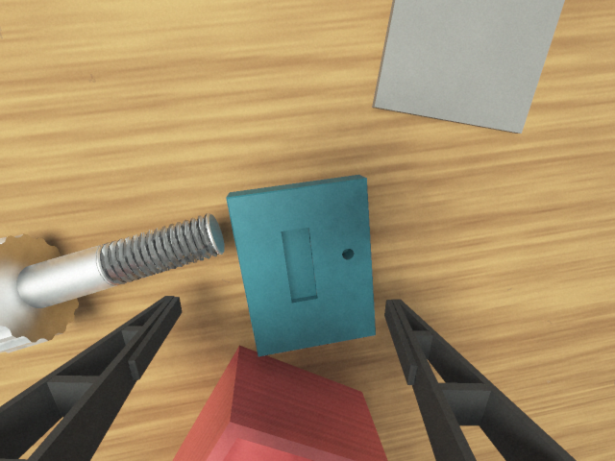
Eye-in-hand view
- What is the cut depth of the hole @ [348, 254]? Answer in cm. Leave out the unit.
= 0.8
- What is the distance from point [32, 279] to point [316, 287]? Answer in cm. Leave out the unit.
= 9.9
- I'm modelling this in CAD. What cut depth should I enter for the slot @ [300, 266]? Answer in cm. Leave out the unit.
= 0.3
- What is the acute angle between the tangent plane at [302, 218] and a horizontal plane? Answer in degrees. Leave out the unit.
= 0
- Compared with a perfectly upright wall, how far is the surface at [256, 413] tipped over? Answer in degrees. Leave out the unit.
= 0
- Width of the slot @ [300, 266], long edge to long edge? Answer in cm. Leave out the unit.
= 1.1
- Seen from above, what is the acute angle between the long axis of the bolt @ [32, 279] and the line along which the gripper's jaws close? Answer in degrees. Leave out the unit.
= 16
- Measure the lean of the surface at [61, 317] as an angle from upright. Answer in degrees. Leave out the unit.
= 0
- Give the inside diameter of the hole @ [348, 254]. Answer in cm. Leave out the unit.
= 0.5
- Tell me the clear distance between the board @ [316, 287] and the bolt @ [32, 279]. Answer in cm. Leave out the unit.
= 0.4
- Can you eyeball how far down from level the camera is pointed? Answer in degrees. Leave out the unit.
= 71
